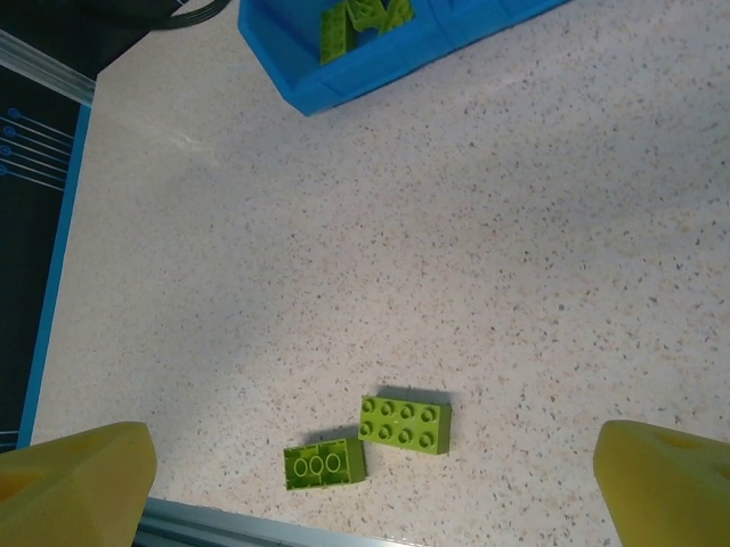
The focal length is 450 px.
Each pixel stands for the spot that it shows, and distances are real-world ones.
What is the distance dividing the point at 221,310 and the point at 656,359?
38.9 cm

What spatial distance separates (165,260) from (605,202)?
491 millimetres

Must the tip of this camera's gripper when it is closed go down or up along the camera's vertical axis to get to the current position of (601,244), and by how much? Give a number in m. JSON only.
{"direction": "up", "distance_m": 0.056}

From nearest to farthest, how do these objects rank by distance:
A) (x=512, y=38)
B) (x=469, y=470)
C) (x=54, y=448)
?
(x=54, y=448) → (x=469, y=470) → (x=512, y=38)

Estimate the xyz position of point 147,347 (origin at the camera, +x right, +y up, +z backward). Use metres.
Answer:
(-0.266, -0.084, -0.540)

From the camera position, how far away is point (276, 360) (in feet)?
1.36

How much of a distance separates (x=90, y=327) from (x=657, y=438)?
0.71m

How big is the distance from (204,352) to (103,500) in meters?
0.42

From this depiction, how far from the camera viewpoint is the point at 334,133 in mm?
437

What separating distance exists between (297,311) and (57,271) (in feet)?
1.88

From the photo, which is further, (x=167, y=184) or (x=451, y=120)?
(x=167, y=184)

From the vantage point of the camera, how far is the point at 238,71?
56.1 cm

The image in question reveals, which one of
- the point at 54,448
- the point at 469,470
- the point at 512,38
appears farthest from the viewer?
the point at 512,38

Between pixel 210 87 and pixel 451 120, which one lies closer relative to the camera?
pixel 451 120

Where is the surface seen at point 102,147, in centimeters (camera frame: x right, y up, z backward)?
(-45.1, 22.3, -75.4)

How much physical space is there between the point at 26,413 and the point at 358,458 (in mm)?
670

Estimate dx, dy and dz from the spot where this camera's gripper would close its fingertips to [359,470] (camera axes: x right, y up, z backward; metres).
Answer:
(-0.006, -0.106, -0.234)

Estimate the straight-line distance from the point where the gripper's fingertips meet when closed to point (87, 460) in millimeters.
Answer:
52

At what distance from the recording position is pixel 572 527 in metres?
0.25

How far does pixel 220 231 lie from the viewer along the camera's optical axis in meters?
0.51

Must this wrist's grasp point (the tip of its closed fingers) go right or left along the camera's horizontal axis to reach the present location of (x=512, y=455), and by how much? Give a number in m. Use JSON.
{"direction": "right", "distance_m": 0.091}

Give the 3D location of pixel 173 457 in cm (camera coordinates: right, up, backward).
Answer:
(-20.3, -18.9, -46.6)

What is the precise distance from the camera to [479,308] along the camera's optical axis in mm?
315

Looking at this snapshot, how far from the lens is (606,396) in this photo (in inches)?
10.20

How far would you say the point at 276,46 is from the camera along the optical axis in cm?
38.8

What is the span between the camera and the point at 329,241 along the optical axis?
16.12 inches

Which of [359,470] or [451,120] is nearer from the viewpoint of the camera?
[359,470]
